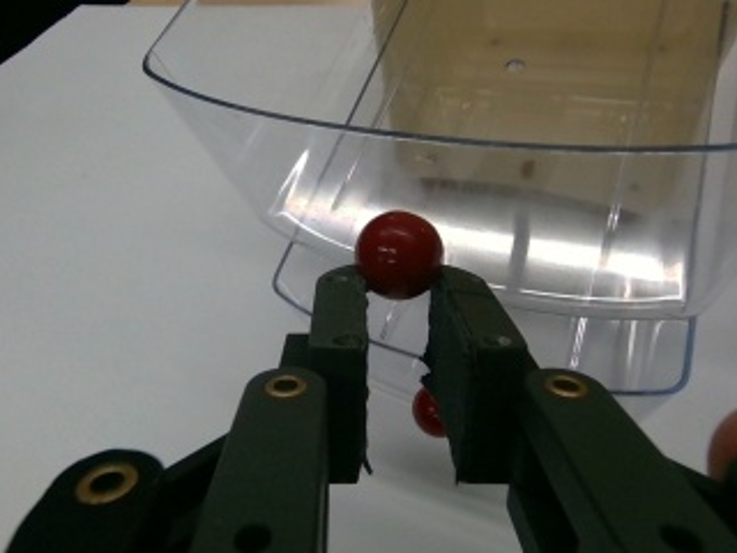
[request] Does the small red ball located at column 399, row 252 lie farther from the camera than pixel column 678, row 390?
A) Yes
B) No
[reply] B
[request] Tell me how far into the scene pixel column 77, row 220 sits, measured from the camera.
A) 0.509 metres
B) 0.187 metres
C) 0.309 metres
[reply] C
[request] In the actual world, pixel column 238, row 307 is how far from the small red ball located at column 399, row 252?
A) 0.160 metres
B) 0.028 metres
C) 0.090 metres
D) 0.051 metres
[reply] A
